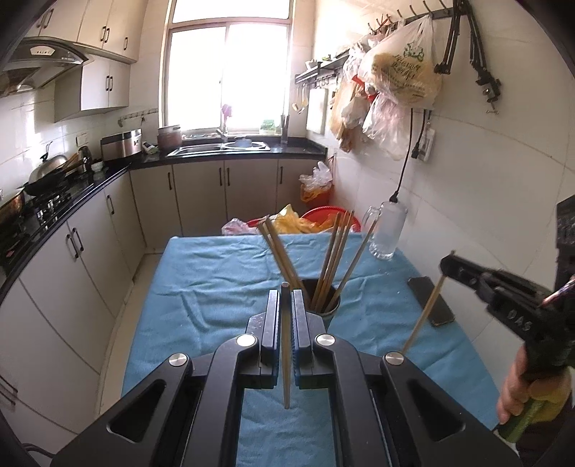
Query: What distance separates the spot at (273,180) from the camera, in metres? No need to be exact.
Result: 1.52 m or so.
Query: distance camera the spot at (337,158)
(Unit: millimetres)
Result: 1309 mm from the camera.
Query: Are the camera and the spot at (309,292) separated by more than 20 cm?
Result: yes
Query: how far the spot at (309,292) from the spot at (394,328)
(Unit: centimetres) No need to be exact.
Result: Around 21 cm.
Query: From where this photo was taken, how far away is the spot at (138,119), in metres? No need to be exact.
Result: Around 1.45 m.
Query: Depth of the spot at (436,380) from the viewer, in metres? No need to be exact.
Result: 0.28 m.
